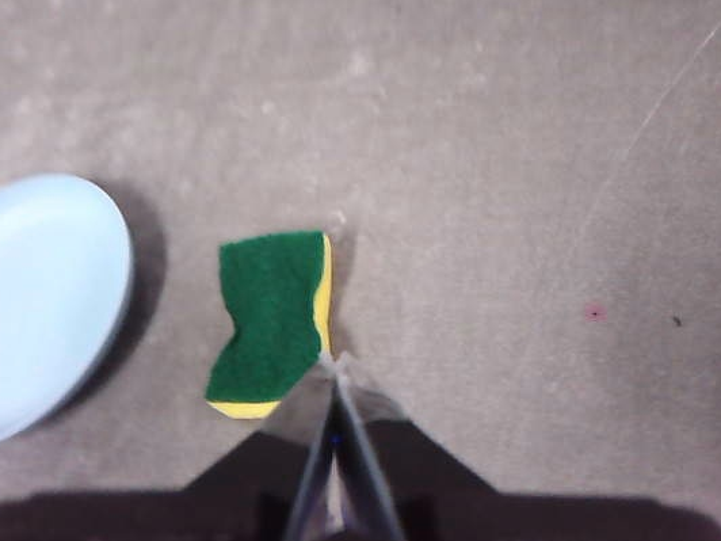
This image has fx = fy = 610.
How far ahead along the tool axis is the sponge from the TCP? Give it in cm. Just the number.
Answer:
20.5
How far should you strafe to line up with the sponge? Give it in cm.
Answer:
left by 3.4
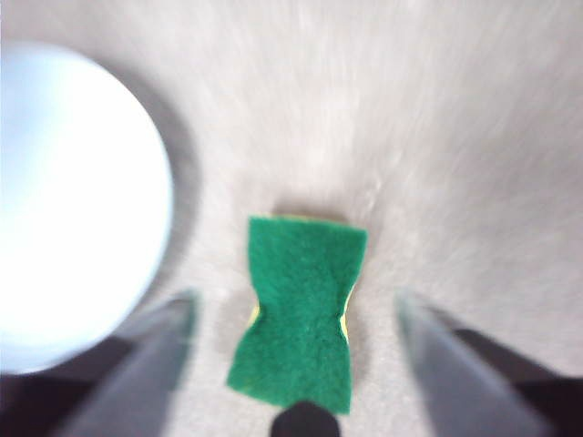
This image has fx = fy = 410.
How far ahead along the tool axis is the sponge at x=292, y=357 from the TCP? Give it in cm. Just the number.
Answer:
5.9
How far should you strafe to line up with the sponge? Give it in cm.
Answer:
left by 0.3
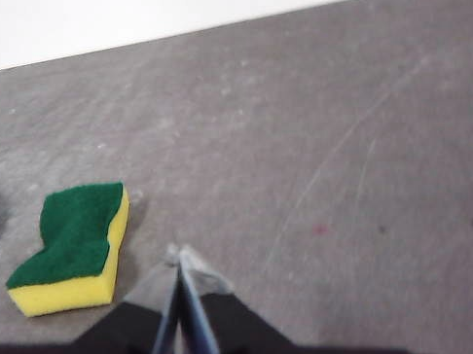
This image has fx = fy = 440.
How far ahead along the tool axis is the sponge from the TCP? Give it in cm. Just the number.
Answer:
11.8
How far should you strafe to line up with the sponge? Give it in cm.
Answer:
left by 6.9
